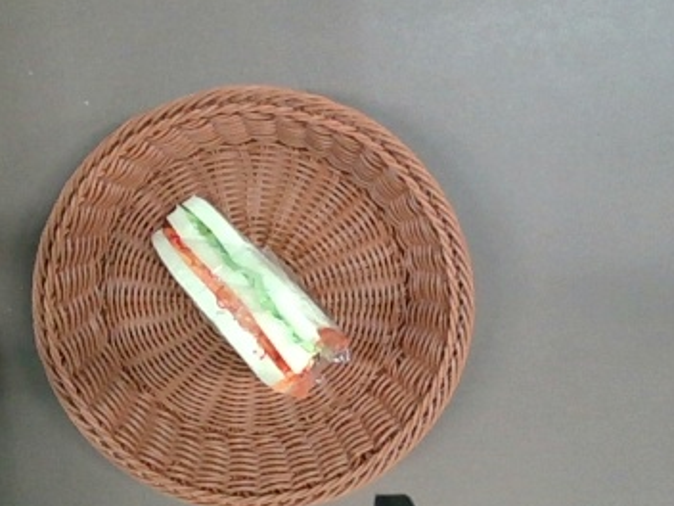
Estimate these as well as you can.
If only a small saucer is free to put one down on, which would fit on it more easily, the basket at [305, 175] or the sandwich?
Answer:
the sandwich
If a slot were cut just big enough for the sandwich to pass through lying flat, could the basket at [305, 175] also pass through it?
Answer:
no
